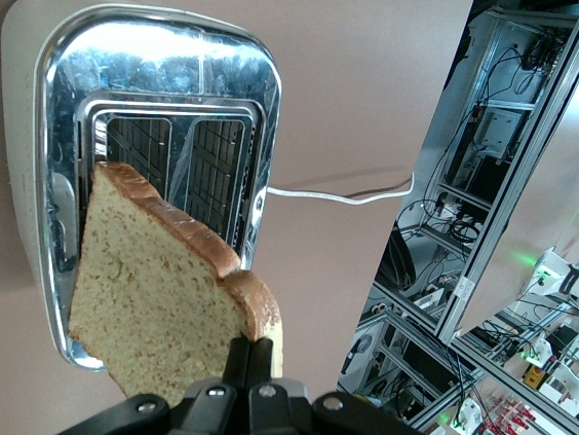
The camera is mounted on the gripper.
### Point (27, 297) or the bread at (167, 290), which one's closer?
The bread at (167, 290).

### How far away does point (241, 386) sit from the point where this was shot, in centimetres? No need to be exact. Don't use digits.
Twelve centimetres.

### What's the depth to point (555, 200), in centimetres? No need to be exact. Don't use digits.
One hundred forty-six centimetres.

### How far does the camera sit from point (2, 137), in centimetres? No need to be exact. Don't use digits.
Thirty-three centimetres.

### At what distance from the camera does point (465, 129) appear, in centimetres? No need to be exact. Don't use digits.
Two hundred nine centimetres.

